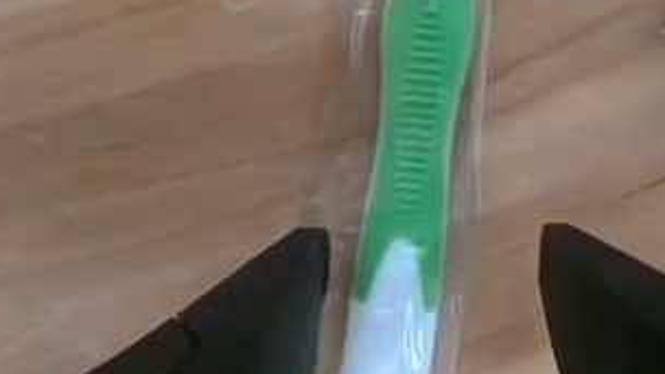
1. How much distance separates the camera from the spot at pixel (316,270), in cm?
Roughly 9.8 centimeters from the viewpoint.
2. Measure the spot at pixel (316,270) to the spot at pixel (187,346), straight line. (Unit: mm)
Straight line: 31 millimeters.
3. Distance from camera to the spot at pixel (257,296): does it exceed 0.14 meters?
no
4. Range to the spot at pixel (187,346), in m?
About 0.070 meters.
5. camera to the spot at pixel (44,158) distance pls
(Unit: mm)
I'd say 93 millimeters.
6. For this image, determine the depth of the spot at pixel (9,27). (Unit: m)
Estimated at 0.085 meters.
